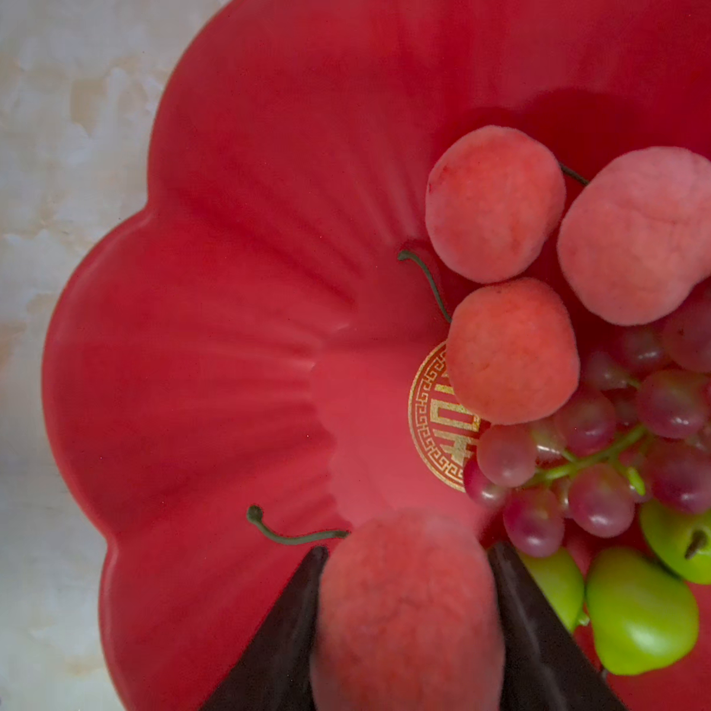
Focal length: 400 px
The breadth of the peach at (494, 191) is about 39 mm.
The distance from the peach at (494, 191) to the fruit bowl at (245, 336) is 93 mm.
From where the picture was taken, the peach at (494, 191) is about 109 mm away.
